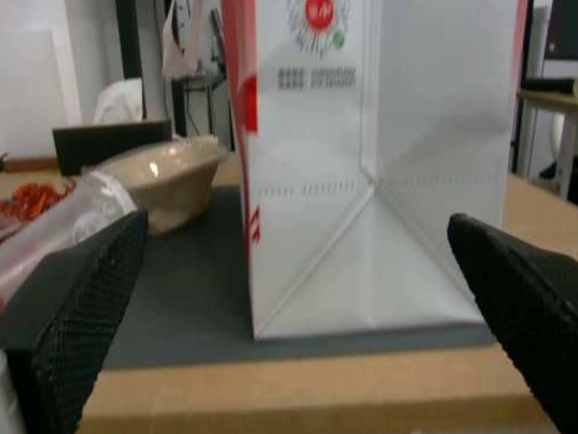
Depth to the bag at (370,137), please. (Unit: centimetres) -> Around 24.3 centimeters.
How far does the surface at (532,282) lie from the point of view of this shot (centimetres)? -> Around 8.8 centimeters.
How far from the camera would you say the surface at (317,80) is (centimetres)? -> Around 23.1 centimeters.
